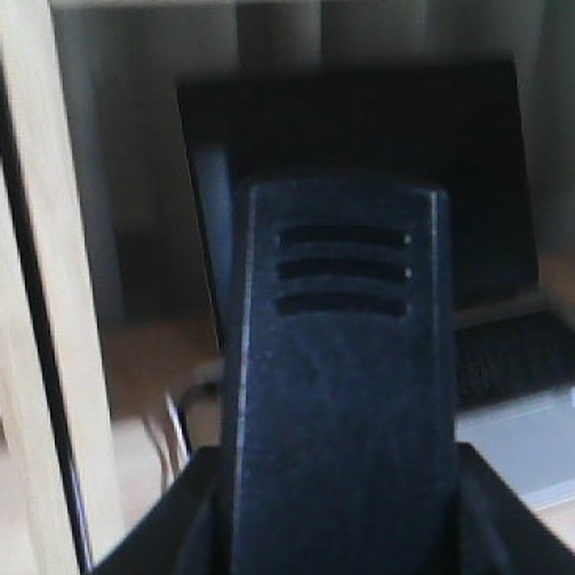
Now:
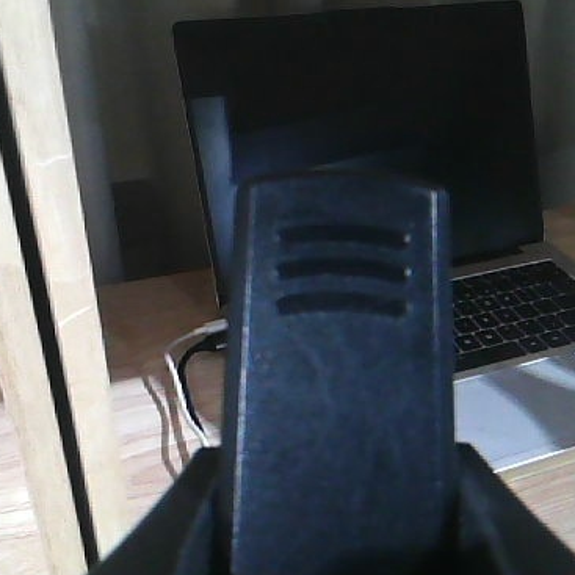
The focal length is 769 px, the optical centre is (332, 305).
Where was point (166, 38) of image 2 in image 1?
[171, 98]
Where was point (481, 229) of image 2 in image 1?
[476, 274]
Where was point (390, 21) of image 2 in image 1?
[385, 76]
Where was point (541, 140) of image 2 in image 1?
[535, 188]
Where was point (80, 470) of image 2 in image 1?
[80, 511]
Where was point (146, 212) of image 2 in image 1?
[149, 259]
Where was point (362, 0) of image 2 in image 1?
[358, 56]
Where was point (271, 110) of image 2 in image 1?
[271, 161]
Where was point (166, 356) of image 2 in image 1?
[166, 397]
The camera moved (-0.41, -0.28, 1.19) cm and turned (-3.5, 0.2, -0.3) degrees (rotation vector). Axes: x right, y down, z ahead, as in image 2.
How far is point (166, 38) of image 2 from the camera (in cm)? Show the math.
Same point in image 1: (171, 98)
Lens distortion: small
With the camera's turn undone = (171, 98) rotated by (3.5, -0.2, 0.3) degrees = (166, 46)
Disparity in y = 46 - 38 = 8 px, too small to triangulate
Estimated depth ≈ 64.8 cm
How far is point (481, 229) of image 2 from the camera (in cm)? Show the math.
Same point in image 1: (476, 274)
Lens distortion: small
With the camera's turn undone = (476, 274) rotated by (3.5, -0.2, 0.3) degrees = (474, 228)
Disparity in x = 474 - 481 = -7 px, too small to triangulate
Estimated depth ≈ 68.5 cm
